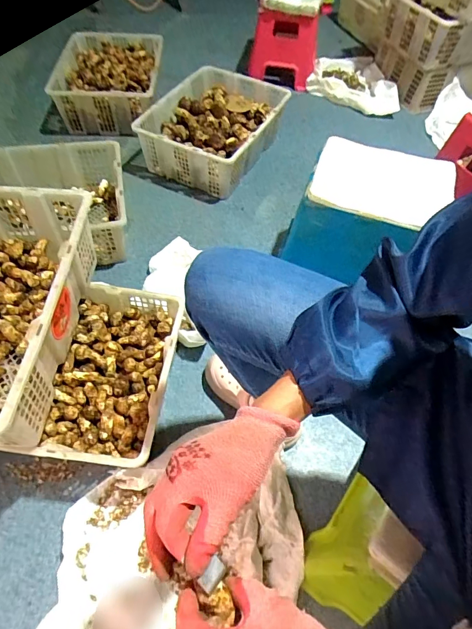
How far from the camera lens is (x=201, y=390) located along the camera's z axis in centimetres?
87.5

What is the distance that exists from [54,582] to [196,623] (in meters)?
0.52

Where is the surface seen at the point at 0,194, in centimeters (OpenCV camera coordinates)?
(-44.8, -22.8, 73.8)

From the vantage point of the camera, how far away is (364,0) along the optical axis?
70.84 inches

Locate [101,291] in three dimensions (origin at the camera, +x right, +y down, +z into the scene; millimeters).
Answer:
(-282, -50, 817)

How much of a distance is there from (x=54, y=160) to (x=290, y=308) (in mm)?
985

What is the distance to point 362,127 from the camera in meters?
1.45

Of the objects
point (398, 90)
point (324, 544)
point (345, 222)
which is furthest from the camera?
point (398, 90)

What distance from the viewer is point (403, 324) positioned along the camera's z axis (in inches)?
13.76

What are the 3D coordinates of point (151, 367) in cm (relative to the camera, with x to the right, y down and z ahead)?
(-16.8, 10.6, 77.0)

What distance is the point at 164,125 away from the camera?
4.013 ft

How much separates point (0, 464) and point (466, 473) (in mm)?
802

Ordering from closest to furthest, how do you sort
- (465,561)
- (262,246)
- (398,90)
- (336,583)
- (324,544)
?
1. (465,561)
2. (336,583)
3. (324,544)
4. (262,246)
5. (398,90)

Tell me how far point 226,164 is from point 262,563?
98.6 cm

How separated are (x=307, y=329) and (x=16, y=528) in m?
0.69

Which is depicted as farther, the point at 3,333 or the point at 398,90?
the point at 398,90

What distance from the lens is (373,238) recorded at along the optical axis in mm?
846

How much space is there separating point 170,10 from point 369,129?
125.9 cm

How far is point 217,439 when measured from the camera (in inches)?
13.09

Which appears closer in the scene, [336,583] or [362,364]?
[362,364]

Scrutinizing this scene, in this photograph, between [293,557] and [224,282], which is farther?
[293,557]

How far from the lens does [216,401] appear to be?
0.87 meters

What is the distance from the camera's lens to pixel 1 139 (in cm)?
141.9
